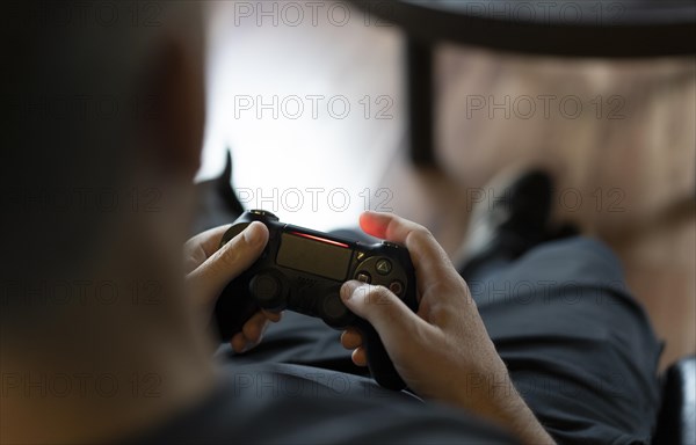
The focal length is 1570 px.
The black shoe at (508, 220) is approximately 10 cm in width.
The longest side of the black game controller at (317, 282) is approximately 16 cm.
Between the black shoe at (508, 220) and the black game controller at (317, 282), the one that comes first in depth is the black game controller.
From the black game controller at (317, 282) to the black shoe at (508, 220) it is 89 cm.
